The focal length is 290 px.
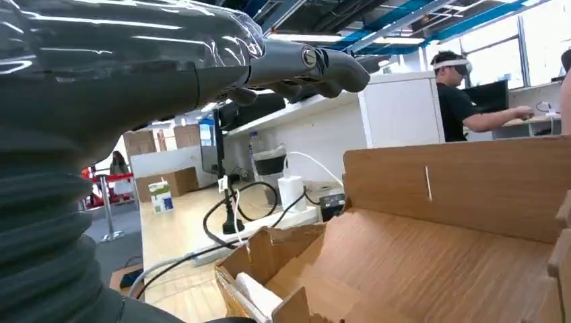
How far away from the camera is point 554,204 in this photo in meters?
0.15

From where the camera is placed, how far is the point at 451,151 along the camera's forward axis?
0.647 ft
